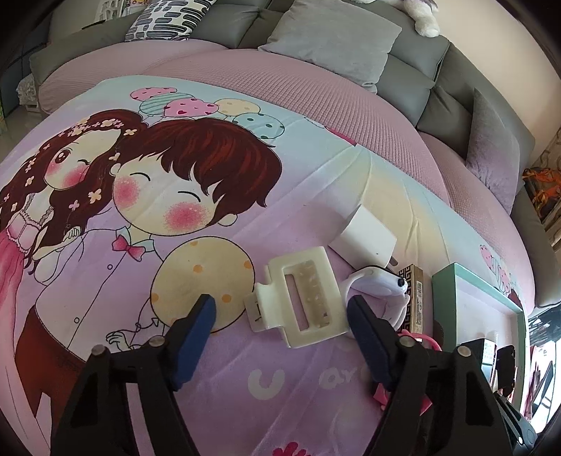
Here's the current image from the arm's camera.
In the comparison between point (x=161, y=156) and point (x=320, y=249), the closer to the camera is point (x=320, y=249).
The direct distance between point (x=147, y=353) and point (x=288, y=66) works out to 24.3 in.
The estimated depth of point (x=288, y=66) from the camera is 17.9 in.
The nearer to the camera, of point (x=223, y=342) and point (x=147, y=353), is point (x=147, y=353).
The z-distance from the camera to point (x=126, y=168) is 5.6 in.
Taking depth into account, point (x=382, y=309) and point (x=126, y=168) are 9.2 in apart.
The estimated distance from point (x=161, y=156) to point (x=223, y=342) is 6.0 in.
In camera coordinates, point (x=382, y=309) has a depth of 5.7 in.
